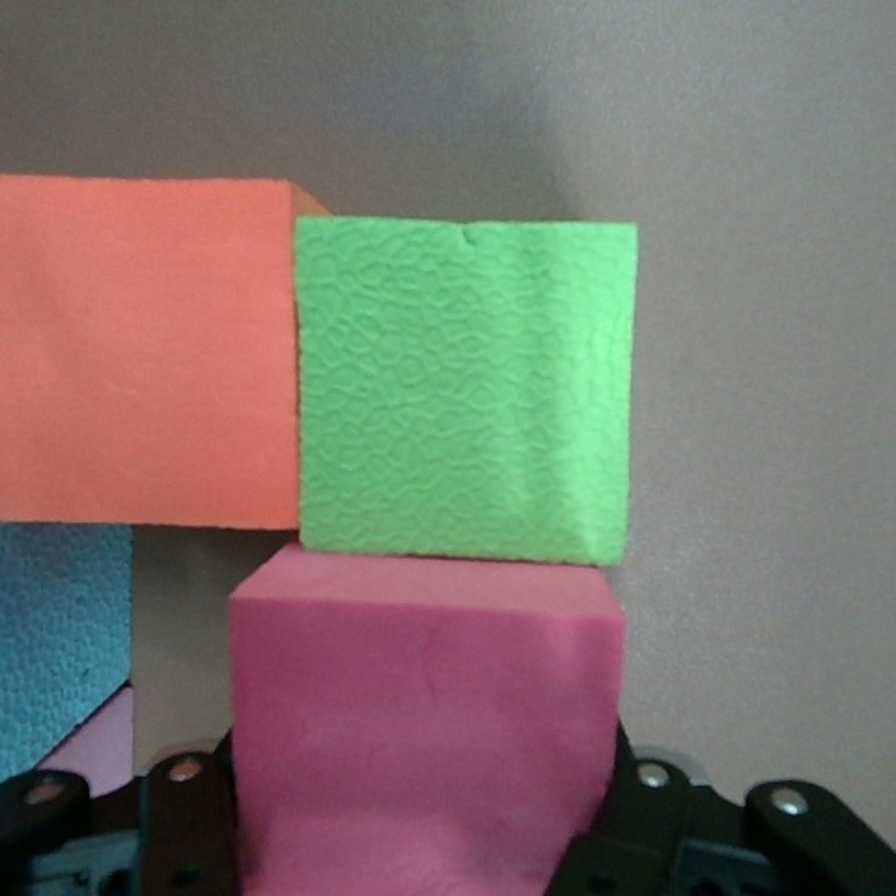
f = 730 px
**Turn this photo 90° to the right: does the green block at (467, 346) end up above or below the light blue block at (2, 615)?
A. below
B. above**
A

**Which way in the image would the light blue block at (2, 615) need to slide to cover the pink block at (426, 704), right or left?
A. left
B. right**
B

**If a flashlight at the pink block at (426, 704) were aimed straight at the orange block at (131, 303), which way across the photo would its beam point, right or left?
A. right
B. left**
B

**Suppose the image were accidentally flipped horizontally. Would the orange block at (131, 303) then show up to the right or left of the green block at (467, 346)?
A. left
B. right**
B

